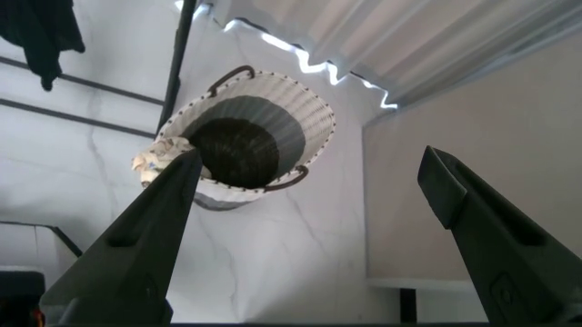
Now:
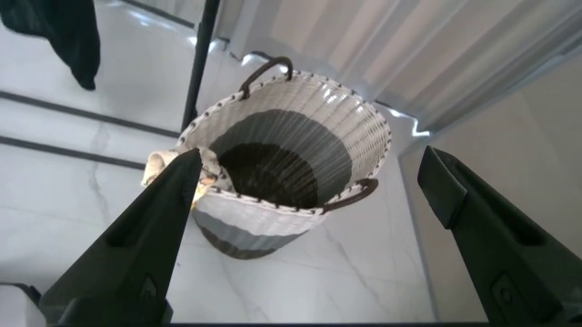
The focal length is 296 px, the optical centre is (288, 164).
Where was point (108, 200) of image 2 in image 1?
[104, 158]
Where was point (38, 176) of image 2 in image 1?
[45, 137]
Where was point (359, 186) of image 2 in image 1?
[297, 171]
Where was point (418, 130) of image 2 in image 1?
[387, 102]
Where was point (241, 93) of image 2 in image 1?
[209, 93]
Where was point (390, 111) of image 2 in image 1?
[363, 82]
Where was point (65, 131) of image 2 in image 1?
[64, 96]
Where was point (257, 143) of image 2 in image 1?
[230, 117]
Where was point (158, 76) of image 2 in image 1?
[144, 43]
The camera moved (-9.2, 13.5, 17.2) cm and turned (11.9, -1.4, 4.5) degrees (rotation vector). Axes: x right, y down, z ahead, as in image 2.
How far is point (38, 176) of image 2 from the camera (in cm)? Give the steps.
Same point in image 1: (45, 137)
Lens distortion: small
Corrected for the turn = (45, 137) rotated by (-11.9, 1.4, -4.5) degrees = (56, 217)
Parallax in y = 217 - 176 = 41 px
Pixels from centre = 217 - 164 = 53 px
Depth = (focal length * move down - pixels from centre * move ahead) / parallax = (296 * 13.5 - 53 * 17.2) / 41 = (3996 - 911.6) / 41 = 3084.4 / 41 = 75.2 cm
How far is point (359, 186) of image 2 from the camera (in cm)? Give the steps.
Same point in image 1: (297, 171)
Lens distortion: small
Corrected for the turn = (297, 171) rotated by (-11.9, 1.4, -4.5) degrees = (308, 233)
Parallax in x = 308 - 359 = -51 px
Pixels from centre = 308 - 288 = 20 px
Depth = (focal length * move right - pixels from centre * move ahead) / parallax = (296 * (-9.2) - 20 * 17.2) / (-51) = (-2723.2 - 344) / (-51) = -3067.2 / (-51) = 60.1 cm
